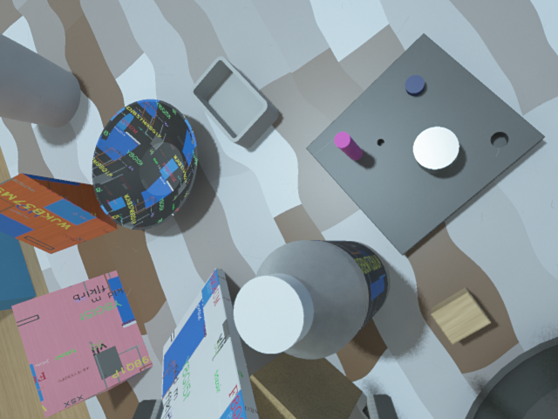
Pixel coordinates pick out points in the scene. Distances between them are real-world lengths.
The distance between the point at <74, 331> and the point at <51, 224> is 4.0 in.
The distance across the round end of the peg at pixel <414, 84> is 0.5 in.
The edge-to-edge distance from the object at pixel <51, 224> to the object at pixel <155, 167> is 0.3 in.
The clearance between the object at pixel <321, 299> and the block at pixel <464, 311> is 1.2 in.
